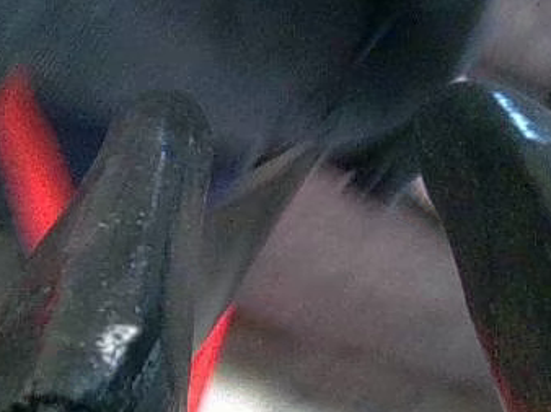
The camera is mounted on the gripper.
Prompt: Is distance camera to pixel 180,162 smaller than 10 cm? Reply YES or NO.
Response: YES

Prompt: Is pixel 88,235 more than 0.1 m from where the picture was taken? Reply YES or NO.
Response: NO

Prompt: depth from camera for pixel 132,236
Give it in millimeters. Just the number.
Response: 62

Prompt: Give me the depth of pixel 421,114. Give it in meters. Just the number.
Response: 0.102

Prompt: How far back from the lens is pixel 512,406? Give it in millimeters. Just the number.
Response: 78

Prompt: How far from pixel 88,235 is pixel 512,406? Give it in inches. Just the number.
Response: 2.0

